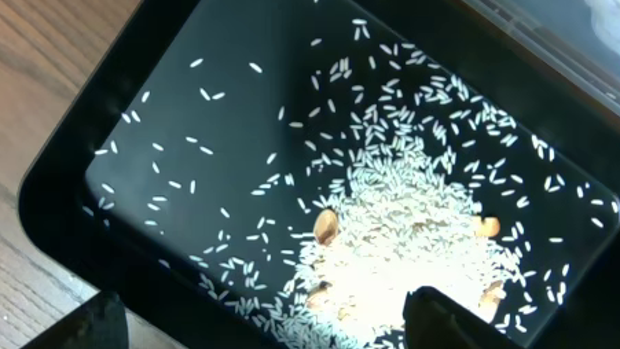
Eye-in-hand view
Tell me how far into the scene the surface at (616, 99) sits, measured from the camera. Use a full sentence.
Measured from the camera, the surface at (616, 99) is 24 centimetres away.

How far away does the surface at (304, 256) sit from the point where this was shot? Use a full sentence.
The camera sees the surface at (304, 256) at a depth of 24 centimetres.

Estimate the distance that separates the surface at (382, 87) and the surface at (454, 154). Reply in plain English.
Straight-line distance, the surface at (382, 87) to the surface at (454, 154): 5 centimetres.

what depth is the surface at (297, 282) at
Use a full sentence.
The picture puts the surface at (297, 282) at a depth of 24 centimetres.

the depth at the surface at (454, 154)? Use a full sentence.
The distance from the camera to the surface at (454, 154) comes out to 24 centimetres.

Tell me the distance between the camera and the surface at (382, 87). Use a full sentence.
The range from the camera to the surface at (382, 87) is 23 centimetres.

